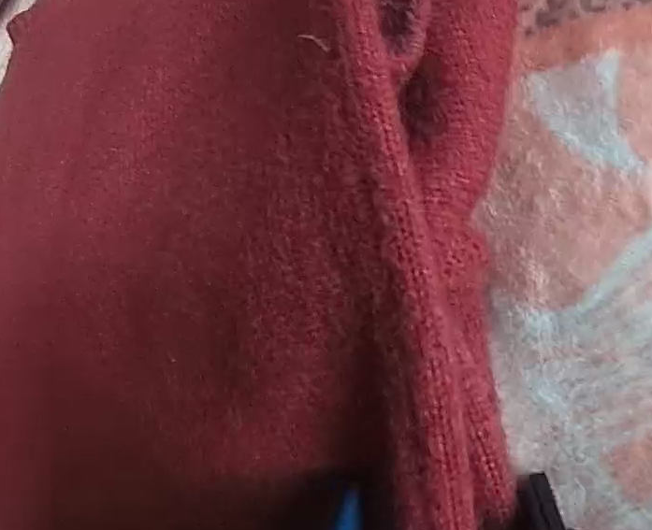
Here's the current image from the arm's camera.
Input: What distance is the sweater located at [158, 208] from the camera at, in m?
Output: 0.16
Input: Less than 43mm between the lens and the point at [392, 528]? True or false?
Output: false
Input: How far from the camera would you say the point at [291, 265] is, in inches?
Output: 5
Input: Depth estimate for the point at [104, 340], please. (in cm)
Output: 17
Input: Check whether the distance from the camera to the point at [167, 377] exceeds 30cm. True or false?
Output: false
